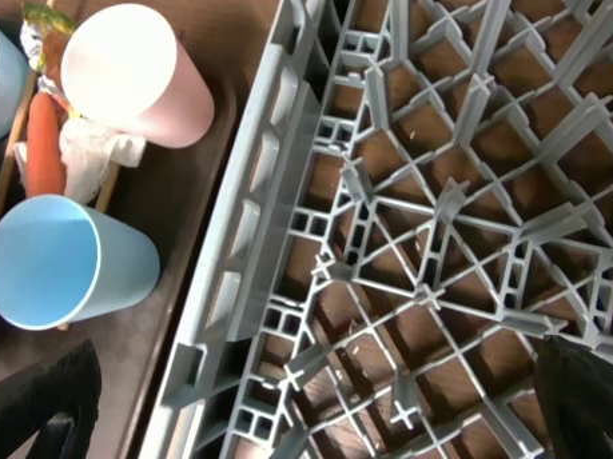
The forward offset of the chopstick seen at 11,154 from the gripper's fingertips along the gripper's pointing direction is 10 inches.
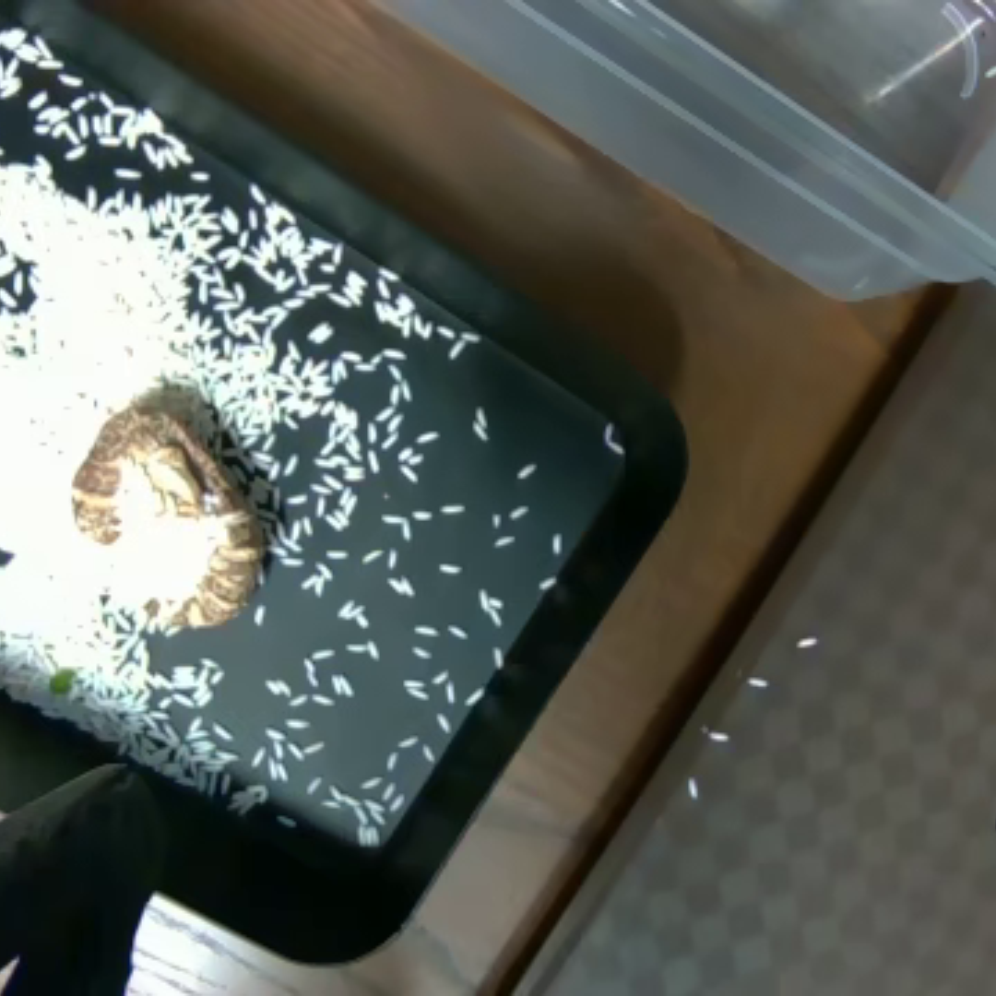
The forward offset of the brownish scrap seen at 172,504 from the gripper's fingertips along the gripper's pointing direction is 6 inches.
